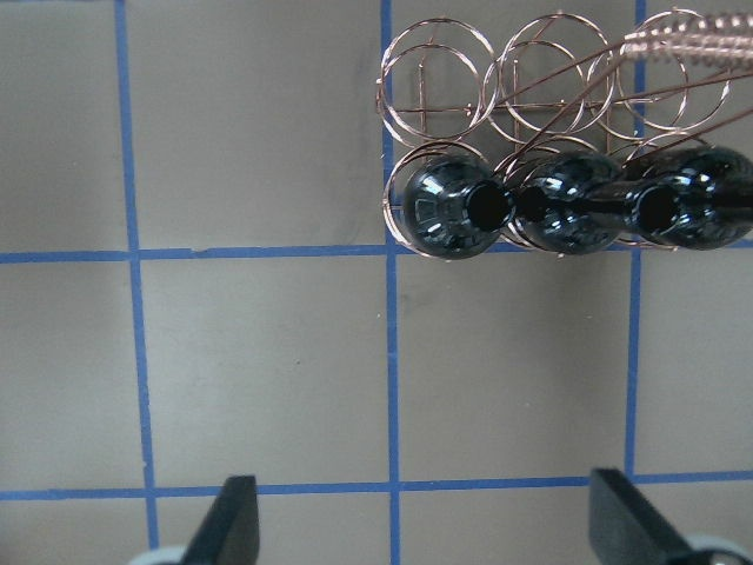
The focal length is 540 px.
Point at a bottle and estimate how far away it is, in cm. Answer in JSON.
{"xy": [459, 206], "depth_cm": 27.2}
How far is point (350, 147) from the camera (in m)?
0.510
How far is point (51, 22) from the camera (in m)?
0.492
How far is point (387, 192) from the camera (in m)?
0.493
